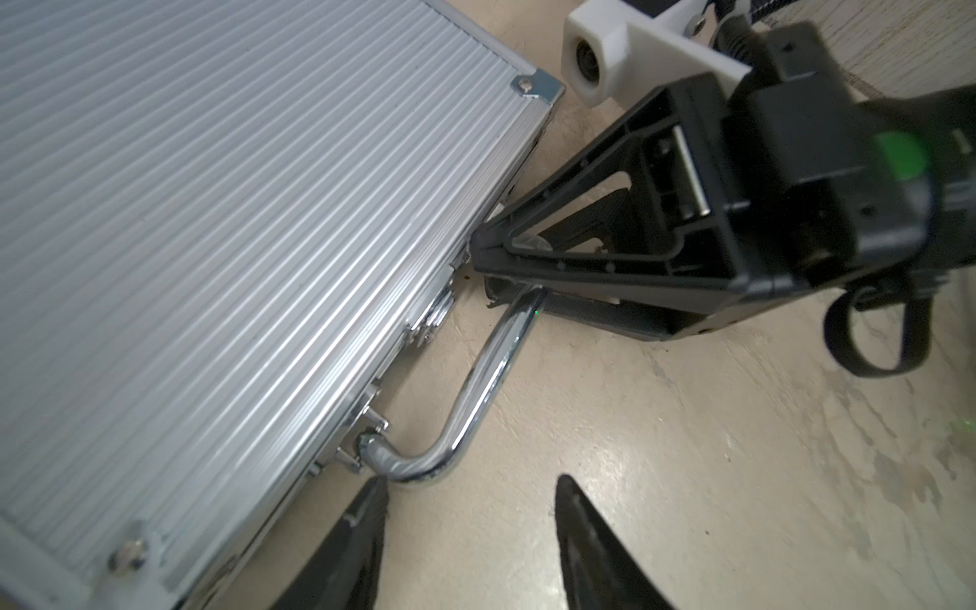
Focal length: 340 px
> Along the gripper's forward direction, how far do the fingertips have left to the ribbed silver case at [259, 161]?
Only counting the approach direction, the ribbed silver case at [259, 161] is forward of the fingertip plane by 64 mm.
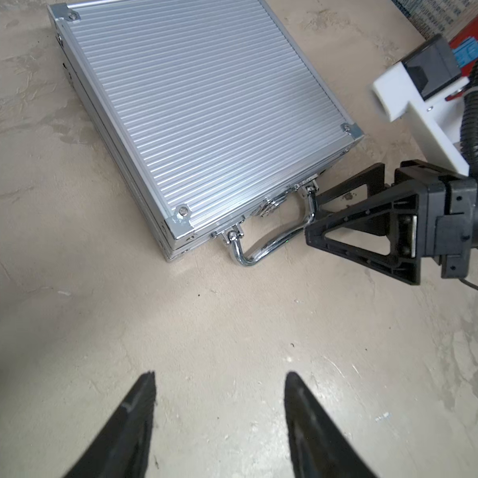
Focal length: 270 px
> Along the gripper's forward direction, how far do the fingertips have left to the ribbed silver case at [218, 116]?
Only counting the approach direction, the ribbed silver case at [218, 116] is forward of the fingertip plane by 170 mm.
